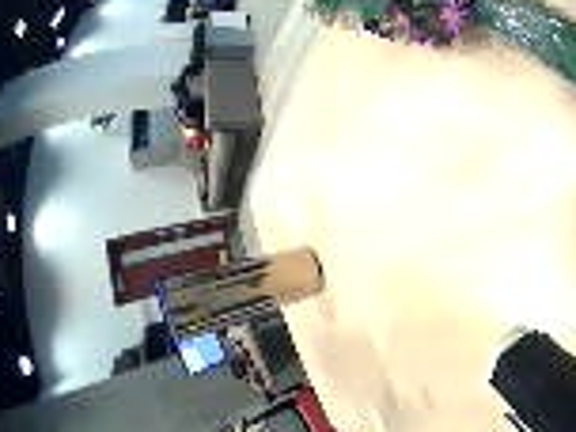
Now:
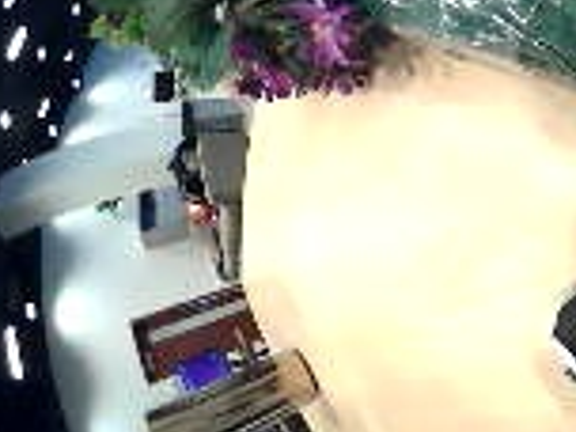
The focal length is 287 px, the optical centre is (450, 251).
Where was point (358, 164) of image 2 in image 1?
[427, 94]
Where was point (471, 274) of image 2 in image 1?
[493, 164]
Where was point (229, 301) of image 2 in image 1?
[204, 232]
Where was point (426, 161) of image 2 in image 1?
[478, 98]
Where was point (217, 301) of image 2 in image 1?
[196, 229]
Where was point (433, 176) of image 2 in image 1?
[481, 107]
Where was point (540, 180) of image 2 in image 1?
[539, 116]
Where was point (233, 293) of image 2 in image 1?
[209, 225]
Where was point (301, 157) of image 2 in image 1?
[371, 84]
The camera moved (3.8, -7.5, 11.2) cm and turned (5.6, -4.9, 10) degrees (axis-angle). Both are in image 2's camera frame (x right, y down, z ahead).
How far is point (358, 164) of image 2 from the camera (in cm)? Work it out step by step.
Same point in image 1: (427, 94)
Lens distortion: too large to triangulate
Depth by eye ≈ 19.2 cm
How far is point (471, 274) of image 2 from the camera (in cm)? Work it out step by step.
Same point in image 1: (493, 164)
Lens distortion: small
Without the rotation = (493, 164) rotated by (-5.6, 4.9, -10) degrees = (504, 185)
Parallax in y = 185 − 274 = -89 px
Pixels from centre = 185 − 251 = -66 px
Depth = (focal length × move down − pixels from centre × move ahead) / parallax = (287 × (-7.5) − (-66) × 11.2) / (-89) = (-2152.5 − (-739.2)) / (-89) = -1413.3 / (-89) = 15.9 cm
